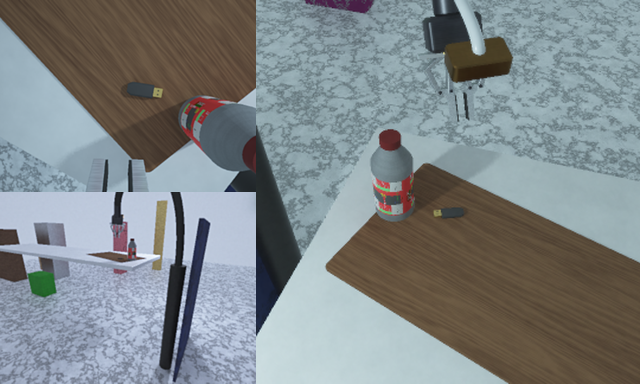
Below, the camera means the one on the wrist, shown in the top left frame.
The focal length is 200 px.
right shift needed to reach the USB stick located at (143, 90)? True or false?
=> True.
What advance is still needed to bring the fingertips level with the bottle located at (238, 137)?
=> Roughly 2.7 cm.
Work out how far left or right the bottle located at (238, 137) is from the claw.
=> 9.1 cm to the right.
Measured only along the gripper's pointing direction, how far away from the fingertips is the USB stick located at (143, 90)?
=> Roughly 14.8 cm.
